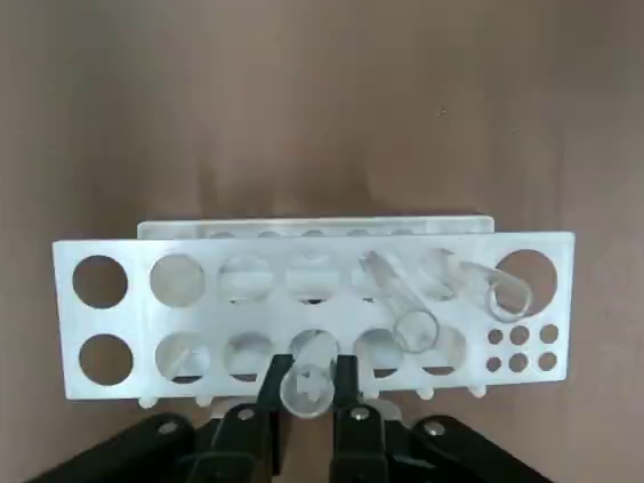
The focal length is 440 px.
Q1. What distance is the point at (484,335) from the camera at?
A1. 19.2 centimetres

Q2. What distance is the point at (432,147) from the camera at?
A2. 27.2 centimetres

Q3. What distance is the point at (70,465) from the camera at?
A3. 9.3 centimetres

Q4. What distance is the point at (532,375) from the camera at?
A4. 19.5 centimetres

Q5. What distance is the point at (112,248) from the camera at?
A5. 18.4 centimetres

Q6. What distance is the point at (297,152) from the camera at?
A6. 27.2 centimetres

